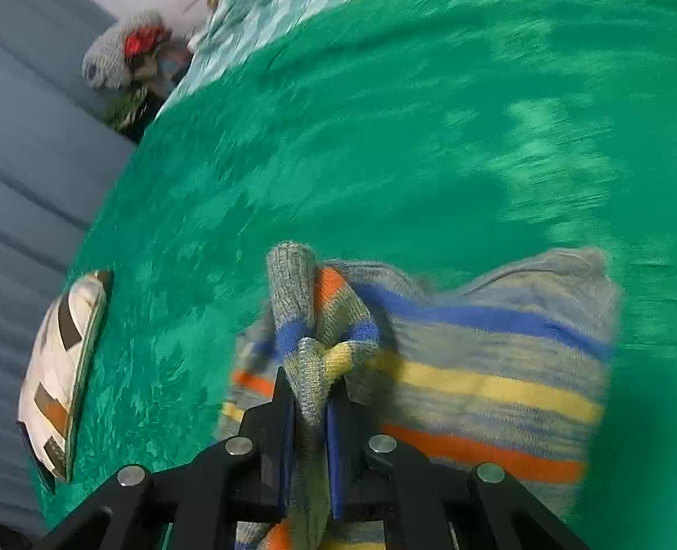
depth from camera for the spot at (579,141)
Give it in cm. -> around 18.1 centimeters
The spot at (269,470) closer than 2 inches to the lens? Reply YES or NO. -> NO
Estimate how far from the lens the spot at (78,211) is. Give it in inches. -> around 55.1 inches
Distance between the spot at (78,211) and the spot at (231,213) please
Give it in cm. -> around 158.9 centimeters
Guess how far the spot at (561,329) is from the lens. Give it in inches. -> around 5.3 inches
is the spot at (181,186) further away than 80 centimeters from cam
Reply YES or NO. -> NO
